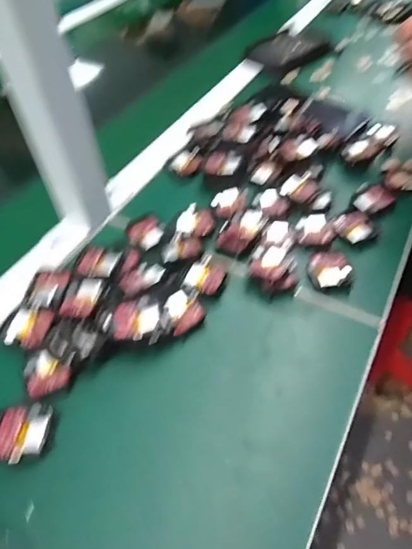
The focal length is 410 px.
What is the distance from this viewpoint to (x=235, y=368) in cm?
35.2

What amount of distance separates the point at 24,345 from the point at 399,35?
1.776ft

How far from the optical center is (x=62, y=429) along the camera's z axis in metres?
0.307

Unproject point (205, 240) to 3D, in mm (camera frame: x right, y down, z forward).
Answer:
(-1, -35, 424)

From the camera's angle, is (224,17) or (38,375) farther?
(224,17)

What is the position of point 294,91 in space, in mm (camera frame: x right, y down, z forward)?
(138, -284, 634)

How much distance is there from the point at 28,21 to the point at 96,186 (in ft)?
0.504

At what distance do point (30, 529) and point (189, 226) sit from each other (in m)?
0.291

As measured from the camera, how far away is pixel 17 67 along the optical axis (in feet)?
1.043

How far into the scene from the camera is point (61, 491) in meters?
0.279

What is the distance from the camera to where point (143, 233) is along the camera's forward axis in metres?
0.426

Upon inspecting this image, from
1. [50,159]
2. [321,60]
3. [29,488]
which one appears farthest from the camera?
[321,60]

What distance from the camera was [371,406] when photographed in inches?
41.77

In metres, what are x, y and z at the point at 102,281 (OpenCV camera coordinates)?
(-0.097, 0.006, 0.381)

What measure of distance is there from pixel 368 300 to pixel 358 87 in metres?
0.417

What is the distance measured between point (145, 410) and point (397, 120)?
51.9 cm

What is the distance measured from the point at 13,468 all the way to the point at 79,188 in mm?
251

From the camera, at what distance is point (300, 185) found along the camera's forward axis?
0.459m

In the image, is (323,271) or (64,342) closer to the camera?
(64,342)

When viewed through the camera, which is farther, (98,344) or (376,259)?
(376,259)

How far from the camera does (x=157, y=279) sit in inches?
14.64

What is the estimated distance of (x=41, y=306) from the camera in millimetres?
374

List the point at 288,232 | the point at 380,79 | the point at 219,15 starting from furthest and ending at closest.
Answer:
the point at 219,15 > the point at 380,79 > the point at 288,232
